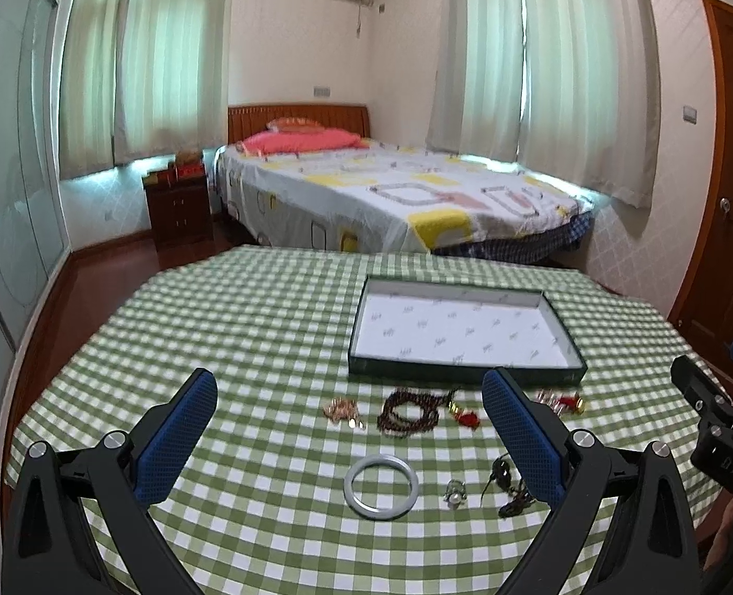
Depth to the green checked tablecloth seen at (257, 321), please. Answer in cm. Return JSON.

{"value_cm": 47.8}

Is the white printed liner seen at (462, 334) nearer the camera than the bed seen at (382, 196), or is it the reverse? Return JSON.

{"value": "white printed liner"}

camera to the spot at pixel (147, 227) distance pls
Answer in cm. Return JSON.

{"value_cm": 204.8}

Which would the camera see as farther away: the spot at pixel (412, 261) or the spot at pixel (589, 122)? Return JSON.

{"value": "spot at pixel (589, 122)"}

